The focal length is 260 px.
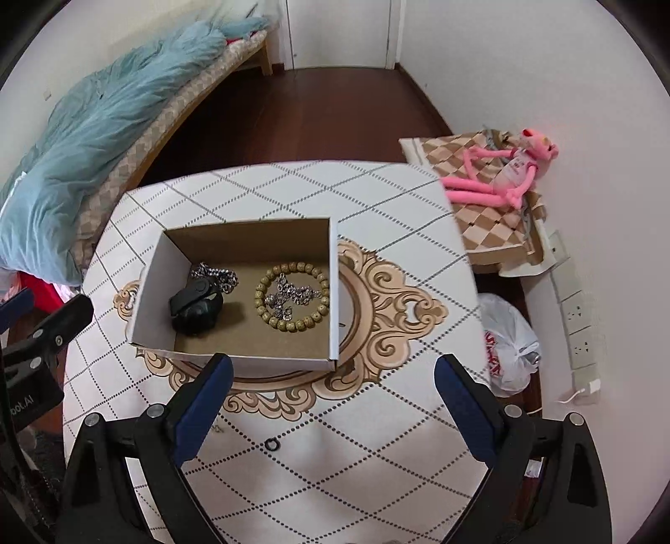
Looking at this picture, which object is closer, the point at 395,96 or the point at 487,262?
the point at 487,262

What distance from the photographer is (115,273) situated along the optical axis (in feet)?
0.924

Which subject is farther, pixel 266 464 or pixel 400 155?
pixel 400 155

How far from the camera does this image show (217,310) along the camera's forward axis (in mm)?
235

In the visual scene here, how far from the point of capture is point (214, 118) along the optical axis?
1260mm

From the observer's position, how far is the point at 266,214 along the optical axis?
0.311m

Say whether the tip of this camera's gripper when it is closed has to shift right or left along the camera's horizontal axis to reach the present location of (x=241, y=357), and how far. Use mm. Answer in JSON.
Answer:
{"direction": "left", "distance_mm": 65}

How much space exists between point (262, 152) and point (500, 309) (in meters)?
1.142

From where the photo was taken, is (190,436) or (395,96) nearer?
(190,436)

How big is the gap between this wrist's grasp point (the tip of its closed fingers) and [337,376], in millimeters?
110

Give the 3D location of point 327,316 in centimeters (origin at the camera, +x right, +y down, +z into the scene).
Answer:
(-0.5, 3.1, 25.0)

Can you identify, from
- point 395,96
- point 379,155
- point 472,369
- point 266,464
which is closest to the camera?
point 266,464

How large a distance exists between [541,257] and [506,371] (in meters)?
0.318

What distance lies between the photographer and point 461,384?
0.082 meters

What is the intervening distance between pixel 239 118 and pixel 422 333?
1.568 meters

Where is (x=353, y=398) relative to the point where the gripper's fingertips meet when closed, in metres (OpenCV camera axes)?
(0.018, 0.067, 0.090)

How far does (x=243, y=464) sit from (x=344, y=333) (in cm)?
16.6

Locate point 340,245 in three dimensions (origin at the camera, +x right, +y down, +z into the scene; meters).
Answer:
(0.009, -0.044, 0.288)

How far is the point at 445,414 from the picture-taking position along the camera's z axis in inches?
8.18

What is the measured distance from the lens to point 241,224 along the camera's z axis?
0.221 metres

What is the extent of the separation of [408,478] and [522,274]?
1.954 feet

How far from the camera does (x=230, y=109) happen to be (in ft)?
4.261

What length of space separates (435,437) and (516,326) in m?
0.495

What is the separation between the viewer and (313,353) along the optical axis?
23.6cm

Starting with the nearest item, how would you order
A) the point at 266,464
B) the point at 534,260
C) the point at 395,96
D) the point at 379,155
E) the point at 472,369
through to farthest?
the point at 266,464, the point at 472,369, the point at 534,260, the point at 379,155, the point at 395,96

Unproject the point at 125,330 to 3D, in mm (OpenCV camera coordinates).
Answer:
(-262, 58, 246)

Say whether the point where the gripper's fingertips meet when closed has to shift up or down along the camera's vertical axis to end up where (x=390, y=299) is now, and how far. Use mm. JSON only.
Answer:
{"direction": "up", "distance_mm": 22}
